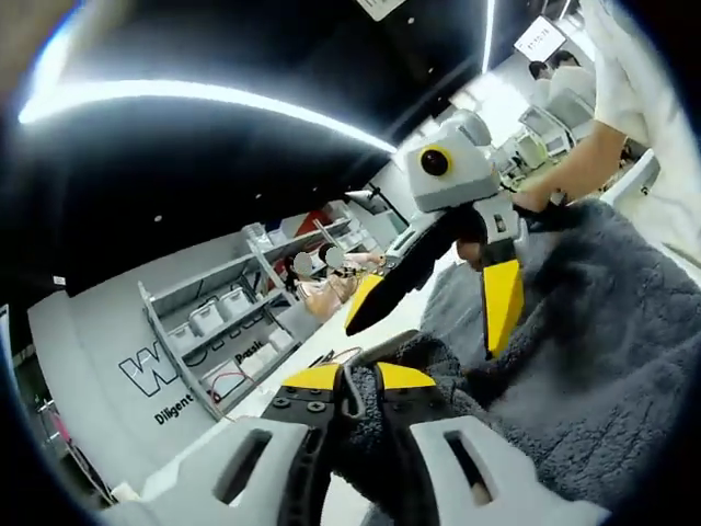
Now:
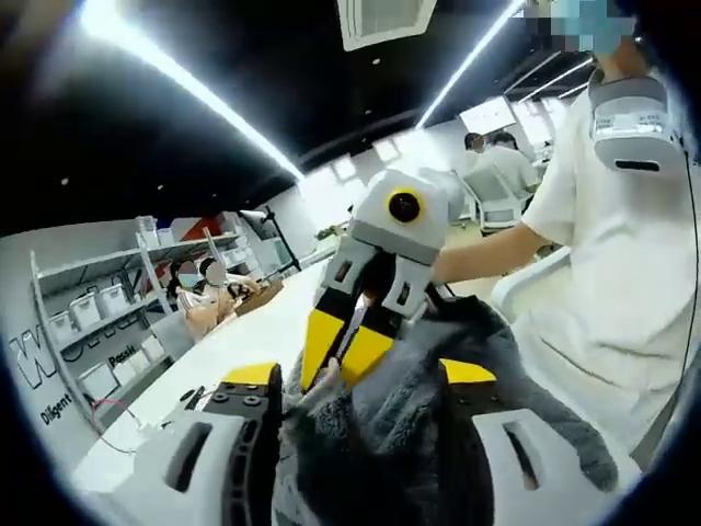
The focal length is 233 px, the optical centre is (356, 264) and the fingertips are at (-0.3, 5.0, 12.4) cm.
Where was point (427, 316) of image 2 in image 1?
[534, 229]
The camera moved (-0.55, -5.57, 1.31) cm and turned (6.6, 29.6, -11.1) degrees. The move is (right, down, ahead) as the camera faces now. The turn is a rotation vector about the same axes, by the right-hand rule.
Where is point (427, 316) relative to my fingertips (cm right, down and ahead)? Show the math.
Match in image 1: (534, 229)
Lens distortion: too large to triangulate
Estimated depth ≈ 34.2 cm
Right of the camera ≈ 11.1 cm
Down from the camera ≈ 8.1 cm
From the fingertips = (right, down, depth) − fingertips = (11.1, 8.1, 34.2) − (-0.3, 5.0, 12.4) = (11.4, 3.1, 21.8) cm
Between the fingers? no
